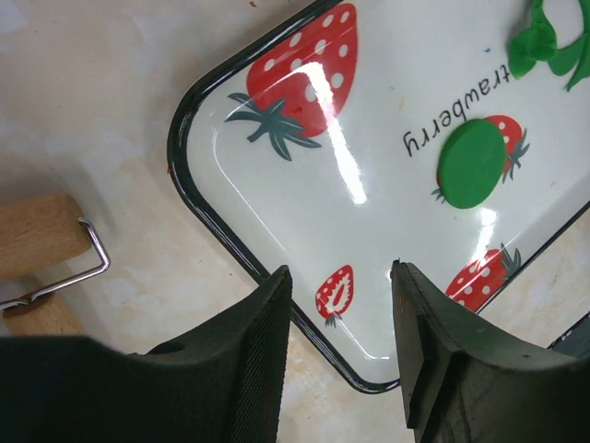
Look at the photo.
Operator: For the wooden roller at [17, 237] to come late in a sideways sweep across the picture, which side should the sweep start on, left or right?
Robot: right
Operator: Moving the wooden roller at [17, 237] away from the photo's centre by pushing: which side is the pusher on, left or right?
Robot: right
